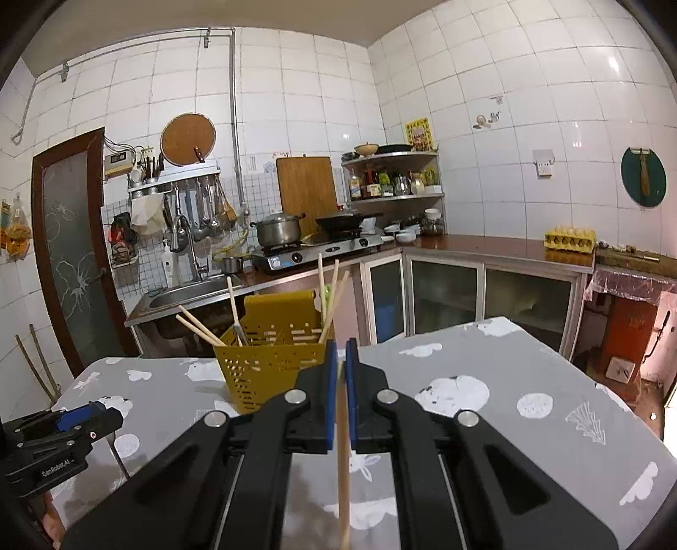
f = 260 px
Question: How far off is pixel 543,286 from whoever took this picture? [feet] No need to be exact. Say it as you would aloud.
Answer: Three feet

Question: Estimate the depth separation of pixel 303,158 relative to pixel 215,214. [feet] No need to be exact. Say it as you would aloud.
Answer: One foot

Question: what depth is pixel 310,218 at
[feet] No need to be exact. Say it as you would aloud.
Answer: Six feet

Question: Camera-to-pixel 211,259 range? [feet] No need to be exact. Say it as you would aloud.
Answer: Five feet

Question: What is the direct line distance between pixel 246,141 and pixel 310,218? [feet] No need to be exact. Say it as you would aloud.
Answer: Two feet

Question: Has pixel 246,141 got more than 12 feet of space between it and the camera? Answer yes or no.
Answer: No

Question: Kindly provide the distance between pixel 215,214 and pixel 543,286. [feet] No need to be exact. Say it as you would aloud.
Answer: Six feet

